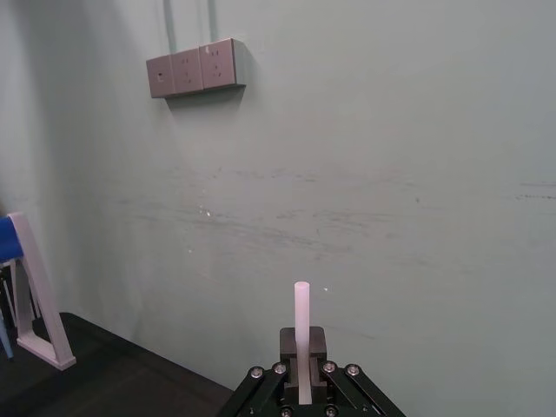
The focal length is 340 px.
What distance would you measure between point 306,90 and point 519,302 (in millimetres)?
513

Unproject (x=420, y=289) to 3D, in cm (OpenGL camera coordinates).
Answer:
(25.3, -13.7, -61.8)

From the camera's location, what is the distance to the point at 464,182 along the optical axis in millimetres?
542

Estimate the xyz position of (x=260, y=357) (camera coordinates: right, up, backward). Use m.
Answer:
(-0.054, -0.369, -0.877)

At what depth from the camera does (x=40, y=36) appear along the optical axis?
1.086 m

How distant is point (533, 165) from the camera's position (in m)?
0.490

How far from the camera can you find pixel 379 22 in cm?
55.6

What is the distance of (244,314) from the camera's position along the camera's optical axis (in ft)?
2.863

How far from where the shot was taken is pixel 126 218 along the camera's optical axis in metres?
1.053

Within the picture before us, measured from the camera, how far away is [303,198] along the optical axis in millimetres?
706

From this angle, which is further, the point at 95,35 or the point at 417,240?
the point at 95,35

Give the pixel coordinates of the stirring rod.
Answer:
(301, 330)

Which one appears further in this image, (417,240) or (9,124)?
(9,124)

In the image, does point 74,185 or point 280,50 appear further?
point 74,185

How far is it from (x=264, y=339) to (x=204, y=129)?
533mm

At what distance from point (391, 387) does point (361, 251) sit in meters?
0.292

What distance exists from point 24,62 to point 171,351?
1.103m

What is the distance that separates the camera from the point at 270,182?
2.428ft
